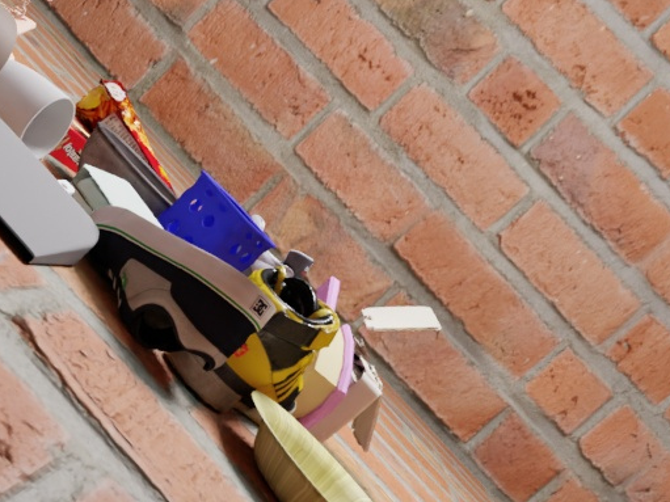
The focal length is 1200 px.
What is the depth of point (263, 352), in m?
0.99
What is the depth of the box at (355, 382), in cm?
127.4
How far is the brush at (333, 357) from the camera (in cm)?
124.1
